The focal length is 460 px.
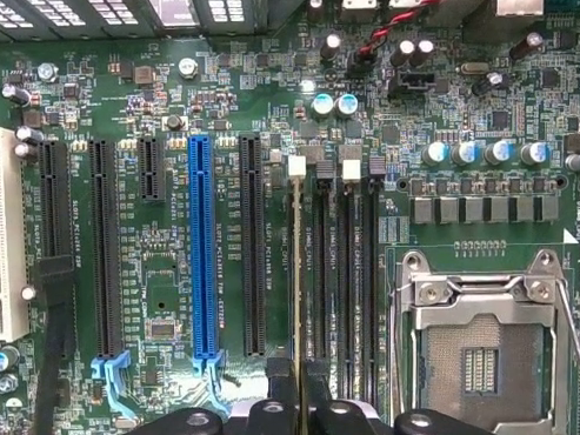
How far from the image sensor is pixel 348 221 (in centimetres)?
19.4

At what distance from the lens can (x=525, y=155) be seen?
0.194m

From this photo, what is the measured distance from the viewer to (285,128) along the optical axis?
0.638 ft

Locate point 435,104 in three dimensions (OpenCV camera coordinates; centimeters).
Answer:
(6.1, -4.7, 19.7)

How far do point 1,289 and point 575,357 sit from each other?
24.0 cm

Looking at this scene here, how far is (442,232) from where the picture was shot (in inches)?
7.80

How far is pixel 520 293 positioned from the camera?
19.7 centimetres

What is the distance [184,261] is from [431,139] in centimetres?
11.6

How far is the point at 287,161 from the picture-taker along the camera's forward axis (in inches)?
7.67

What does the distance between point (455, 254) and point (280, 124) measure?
3.62 inches

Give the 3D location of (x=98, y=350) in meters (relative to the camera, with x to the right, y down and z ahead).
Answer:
(-0.079, 0.055, 0.186)

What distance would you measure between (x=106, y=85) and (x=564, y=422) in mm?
241

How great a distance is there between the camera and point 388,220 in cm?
19.7

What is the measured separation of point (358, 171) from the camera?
0.176m

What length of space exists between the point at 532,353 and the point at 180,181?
166 mm

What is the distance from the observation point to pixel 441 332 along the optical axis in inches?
7.73

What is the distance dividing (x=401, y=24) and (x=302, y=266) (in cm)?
10.8

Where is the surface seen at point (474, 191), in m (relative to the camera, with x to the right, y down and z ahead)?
(0.077, -0.011, 0.198)
